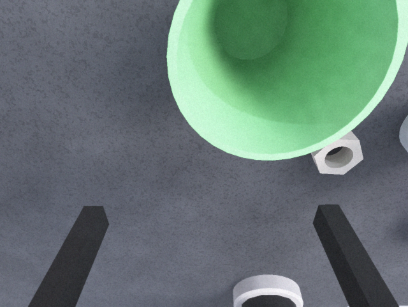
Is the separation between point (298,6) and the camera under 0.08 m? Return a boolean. False
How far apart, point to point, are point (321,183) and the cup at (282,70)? 0.131 m
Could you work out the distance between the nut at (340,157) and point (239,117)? 0.131 m
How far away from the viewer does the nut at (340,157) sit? 0.202 m
